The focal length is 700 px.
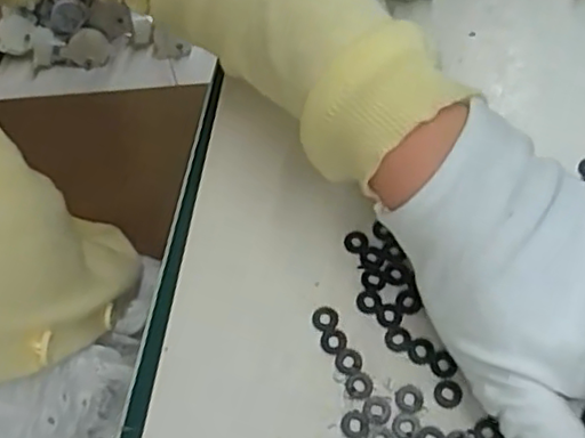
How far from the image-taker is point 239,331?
29.3 cm

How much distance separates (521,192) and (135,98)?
0.993 ft

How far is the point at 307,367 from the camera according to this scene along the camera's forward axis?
0.282 m

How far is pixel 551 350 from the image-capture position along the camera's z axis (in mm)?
239

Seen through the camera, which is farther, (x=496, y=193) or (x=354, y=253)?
(x=354, y=253)

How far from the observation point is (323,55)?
0.852ft

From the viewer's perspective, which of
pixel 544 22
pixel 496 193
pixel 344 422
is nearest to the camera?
pixel 496 193

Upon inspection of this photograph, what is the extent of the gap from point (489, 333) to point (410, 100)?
0.087 metres

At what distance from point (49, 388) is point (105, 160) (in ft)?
0.812

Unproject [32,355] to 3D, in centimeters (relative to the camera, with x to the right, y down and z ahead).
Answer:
(-9.0, 4.7, 25.2)

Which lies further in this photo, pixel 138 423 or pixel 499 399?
pixel 138 423

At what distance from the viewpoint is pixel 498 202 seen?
0.238 m

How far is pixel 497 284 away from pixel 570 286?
0.090ft

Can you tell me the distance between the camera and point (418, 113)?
24.5 cm

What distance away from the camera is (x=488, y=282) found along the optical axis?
0.780ft

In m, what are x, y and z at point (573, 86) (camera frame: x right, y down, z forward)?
(0.139, -0.066, 0.333)

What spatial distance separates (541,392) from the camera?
0.241 metres

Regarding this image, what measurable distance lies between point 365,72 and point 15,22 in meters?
0.436

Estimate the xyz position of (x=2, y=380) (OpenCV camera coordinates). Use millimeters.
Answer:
(-95, 53, 240)

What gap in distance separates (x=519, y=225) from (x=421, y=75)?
0.065 meters

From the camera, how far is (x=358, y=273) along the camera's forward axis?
11.83 inches

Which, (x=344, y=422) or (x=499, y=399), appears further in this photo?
(x=344, y=422)

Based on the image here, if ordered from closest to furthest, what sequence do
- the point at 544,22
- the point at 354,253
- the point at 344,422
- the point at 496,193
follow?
the point at 496,193 < the point at 344,422 < the point at 354,253 < the point at 544,22
